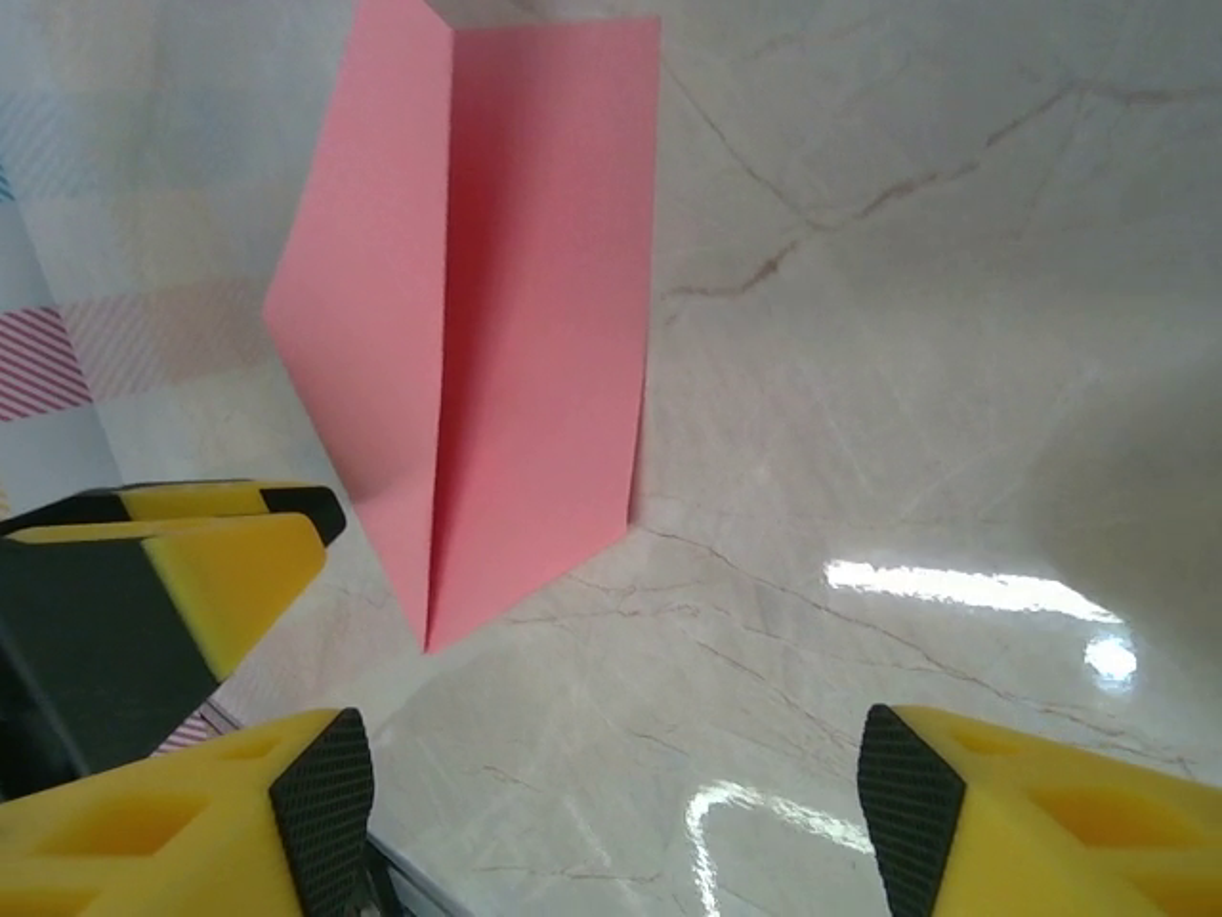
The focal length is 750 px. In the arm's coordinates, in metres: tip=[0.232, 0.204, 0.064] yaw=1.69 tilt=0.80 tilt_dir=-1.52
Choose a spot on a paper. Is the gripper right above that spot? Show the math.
Paper: pixel (506, 430)
Spot straight below the gripper: (844, 573)
Gap right in the image ≈ -0.091 m
Gap up in the image ≈ 0.003 m
Image right, in the arm's axes = (cos(yaw), sin(yaw)) = (cos(1.69), sin(1.69)) = (-0.119, 0.993)
Image up, in the arm's axes = (-sin(yaw), cos(yaw)) = (-0.993, -0.119)
Move = gap right × image right + gap up × image up = -0.091 × (-0.119, 0.993) + 0.003 × (-0.993, -0.119) = (0.008, -0.091) m
Goal = tip + move = (0.232, 0.204) + (0.008, -0.091) = (0.240, 0.113) m
Length of the move = √(0.008² + (-0.091)²) = 0.091 m
Lined up (within 0.02 m)? 0.091 ≥ 0.02, so no
